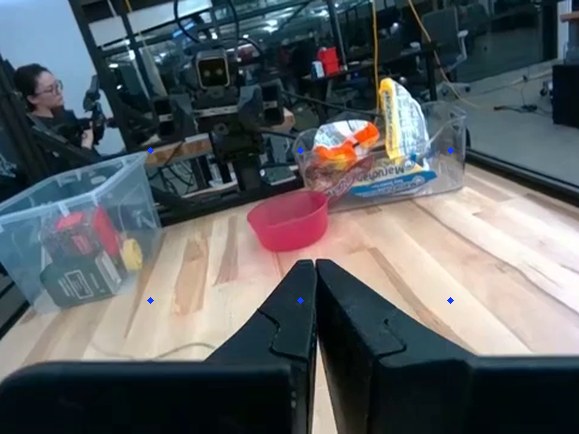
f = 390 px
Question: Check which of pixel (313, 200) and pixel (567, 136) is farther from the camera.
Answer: Pixel (567, 136).

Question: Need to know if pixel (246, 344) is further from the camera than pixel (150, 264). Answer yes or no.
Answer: No.

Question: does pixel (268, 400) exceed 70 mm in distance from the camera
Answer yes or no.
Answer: No.

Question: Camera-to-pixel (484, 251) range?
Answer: 421 mm.

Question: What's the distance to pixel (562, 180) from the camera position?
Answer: 497 mm.

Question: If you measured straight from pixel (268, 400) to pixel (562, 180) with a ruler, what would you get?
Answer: 583 mm.

